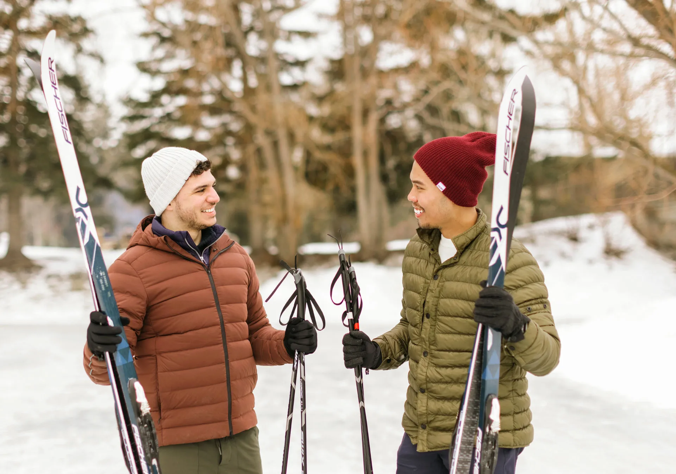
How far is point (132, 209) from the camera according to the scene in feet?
113

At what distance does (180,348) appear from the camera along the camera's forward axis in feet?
7.01

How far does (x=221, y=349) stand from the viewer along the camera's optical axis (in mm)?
2195

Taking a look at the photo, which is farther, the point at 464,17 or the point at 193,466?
the point at 464,17

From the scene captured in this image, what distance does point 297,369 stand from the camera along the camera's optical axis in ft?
7.95

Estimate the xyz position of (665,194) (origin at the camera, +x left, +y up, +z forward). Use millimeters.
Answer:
(-5778, 758, 9672)

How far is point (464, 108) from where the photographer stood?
61.2 feet

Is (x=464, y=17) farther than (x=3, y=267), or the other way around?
(x=3, y=267)

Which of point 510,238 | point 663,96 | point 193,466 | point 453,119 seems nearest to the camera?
point 510,238

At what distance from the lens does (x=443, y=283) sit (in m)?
2.05

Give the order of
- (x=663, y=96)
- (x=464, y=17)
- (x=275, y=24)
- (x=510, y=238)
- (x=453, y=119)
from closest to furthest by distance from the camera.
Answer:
(x=510, y=238) < (x=663, y=96) < (x=464, y=17) < (x=275, y=24) < (x=453, y=119)

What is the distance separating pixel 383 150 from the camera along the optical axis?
19.1 m

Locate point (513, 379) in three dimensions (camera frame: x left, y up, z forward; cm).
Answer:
(-62, -50, 194)

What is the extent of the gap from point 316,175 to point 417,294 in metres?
17.7

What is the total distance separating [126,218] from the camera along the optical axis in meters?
33.5

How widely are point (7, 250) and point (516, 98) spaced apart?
18846 millimetres

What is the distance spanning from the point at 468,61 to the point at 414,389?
13.7 m

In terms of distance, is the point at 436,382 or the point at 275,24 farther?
the point at 275,24

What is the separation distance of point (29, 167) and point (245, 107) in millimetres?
7167

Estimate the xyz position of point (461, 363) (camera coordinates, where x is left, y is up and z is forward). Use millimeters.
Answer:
(-444, -456, 1978)

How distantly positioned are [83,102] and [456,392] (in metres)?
18.5

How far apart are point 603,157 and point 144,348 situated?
1870 centimetres

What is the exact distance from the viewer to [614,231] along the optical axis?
16.7 metres
